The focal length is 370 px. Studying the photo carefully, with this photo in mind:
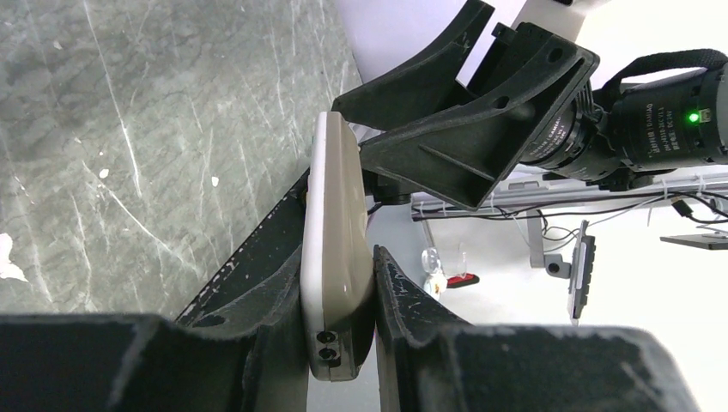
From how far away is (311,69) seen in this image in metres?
0.559

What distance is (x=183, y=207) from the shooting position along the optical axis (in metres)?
0.343

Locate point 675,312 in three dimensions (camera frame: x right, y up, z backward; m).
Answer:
(0.807, -0.268, -0.947)

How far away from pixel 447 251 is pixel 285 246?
2.056 ft

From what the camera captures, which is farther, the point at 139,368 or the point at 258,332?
the point at 258,332

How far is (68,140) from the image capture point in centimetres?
26.5

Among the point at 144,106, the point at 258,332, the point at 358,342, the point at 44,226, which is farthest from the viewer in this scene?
the point at 144,106

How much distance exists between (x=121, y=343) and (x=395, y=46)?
0.757m

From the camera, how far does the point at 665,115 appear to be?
0.211 m

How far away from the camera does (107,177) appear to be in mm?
287

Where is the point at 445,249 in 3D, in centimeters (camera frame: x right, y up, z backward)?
(22.5, -11.1, -100.6)

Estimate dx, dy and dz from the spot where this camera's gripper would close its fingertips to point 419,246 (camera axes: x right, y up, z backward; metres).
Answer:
(0.144, -0.077, -0.761)

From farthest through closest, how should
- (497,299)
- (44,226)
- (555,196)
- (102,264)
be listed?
(497,299), (555,196), (102,264), (44,226)

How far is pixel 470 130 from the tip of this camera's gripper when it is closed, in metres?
0.103

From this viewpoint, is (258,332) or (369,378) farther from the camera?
(369,378)

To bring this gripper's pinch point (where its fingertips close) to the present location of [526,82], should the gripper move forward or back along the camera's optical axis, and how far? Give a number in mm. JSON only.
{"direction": "forward", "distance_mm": 35}

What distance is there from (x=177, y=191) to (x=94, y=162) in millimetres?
72

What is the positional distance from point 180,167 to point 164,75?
0.282ft

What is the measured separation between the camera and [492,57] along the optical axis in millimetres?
246

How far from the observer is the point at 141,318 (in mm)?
35

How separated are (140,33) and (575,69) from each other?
0.341 metres

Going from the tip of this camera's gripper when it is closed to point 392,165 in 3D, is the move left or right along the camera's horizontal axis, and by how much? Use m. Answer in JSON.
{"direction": "right", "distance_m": 0.022}

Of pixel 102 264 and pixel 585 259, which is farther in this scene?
pixel 585 259

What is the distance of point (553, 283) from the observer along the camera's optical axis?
1.062 meters

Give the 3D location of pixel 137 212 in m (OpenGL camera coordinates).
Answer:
(-0.187, -0.003, -0.305)

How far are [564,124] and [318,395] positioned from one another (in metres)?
0.445

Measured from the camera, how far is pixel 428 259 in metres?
0.929
